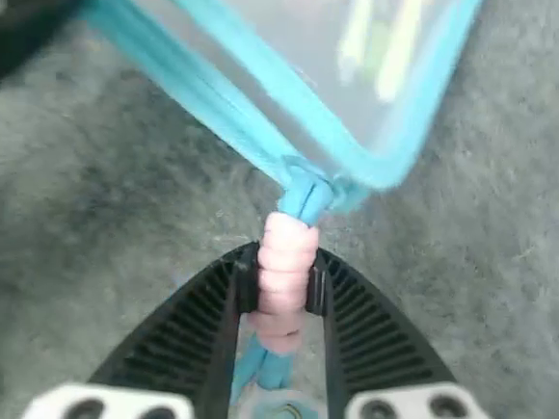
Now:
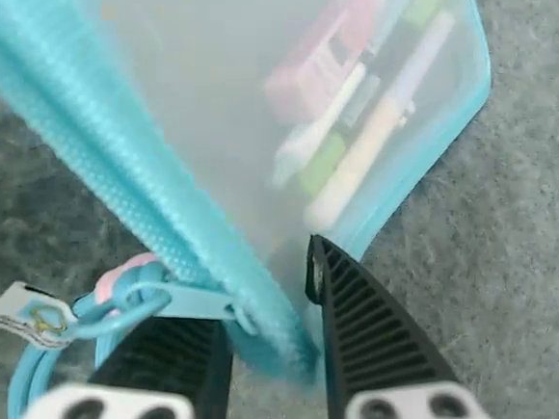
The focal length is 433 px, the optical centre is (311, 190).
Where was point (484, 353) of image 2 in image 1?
out of view
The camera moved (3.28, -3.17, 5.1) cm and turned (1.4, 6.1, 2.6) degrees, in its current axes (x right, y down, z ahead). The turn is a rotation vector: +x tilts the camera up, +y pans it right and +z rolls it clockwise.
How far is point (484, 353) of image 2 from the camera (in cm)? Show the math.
In image 1: out of view, so can't triangulate
Estimated depth ≈ 21.6 cm
